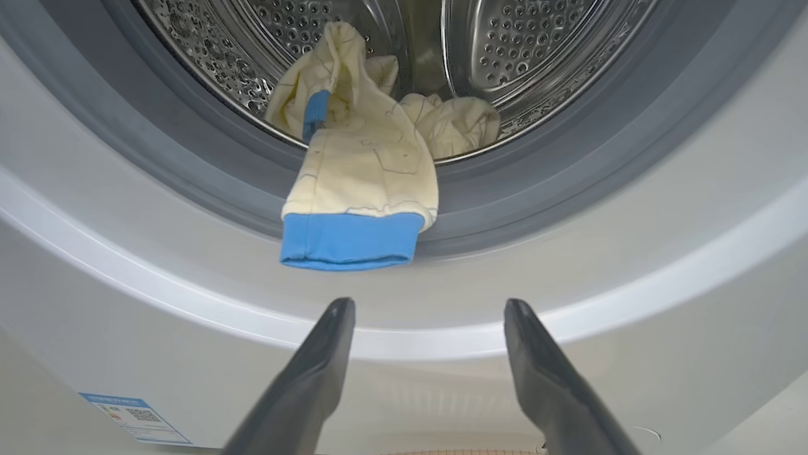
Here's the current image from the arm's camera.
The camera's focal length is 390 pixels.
[request] Give the true size of the blue cuff along its longest axis. Report lengths in cm.
[reply] 6.6
[request] Tell me how far it is between the blue cuff and the washing machine. Report lengths in cm.
[reply] 18.3
[request] Report the depth value at the washing machine. Report lengths in cm.
[reply] 22.2
